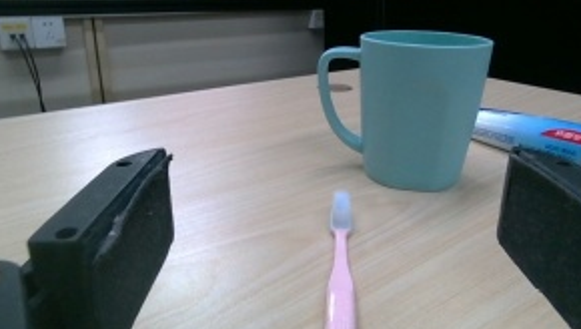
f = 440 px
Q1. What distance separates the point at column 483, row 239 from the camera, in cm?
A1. Close to 24.8 cm.

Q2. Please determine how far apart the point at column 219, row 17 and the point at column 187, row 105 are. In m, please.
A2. They're about 1.213 m apart.

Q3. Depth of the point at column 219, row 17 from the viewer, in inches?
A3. 63.0 in.

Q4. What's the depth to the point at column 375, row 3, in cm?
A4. Its depth is about 141.7 cm.

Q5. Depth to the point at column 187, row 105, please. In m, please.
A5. Somewhere near 0.497 m.

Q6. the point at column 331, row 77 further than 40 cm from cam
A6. Yep.

